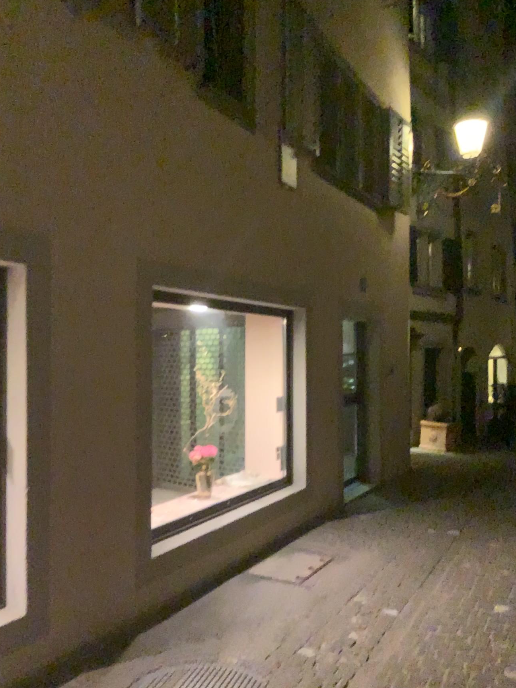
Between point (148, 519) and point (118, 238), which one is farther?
point (148, 519)

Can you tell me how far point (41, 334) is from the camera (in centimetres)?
318

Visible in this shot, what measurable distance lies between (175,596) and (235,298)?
218 centimetres

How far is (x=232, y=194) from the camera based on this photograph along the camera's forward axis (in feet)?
16.1

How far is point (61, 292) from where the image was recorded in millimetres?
3330

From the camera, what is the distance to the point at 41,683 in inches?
121

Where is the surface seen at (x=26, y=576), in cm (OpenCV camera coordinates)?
(-112, 112, 307)

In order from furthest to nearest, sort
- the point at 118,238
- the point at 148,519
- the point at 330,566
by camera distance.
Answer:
the point at 330,566
the point at 148,519
the point at 118,238

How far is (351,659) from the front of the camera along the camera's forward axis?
134 inches

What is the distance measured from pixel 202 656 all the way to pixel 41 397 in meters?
1.65

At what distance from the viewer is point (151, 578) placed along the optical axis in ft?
12.9

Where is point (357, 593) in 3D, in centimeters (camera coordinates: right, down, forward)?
(68, 171, 438)

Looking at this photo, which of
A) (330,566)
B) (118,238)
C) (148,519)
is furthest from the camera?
(330,566)

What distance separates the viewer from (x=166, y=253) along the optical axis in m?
4.15

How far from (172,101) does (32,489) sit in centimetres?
261

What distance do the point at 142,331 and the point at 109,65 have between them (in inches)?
60.0

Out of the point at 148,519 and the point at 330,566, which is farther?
the point at 330,566

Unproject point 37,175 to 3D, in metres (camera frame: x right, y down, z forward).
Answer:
(-1.09, -0.83, 3.17)

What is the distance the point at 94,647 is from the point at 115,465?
0.97 m

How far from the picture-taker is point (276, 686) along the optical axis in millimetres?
3126

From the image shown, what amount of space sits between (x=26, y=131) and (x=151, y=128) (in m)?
1.06

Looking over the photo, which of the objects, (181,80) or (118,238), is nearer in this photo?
(118,238)

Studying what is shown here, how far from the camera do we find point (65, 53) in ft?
10.9
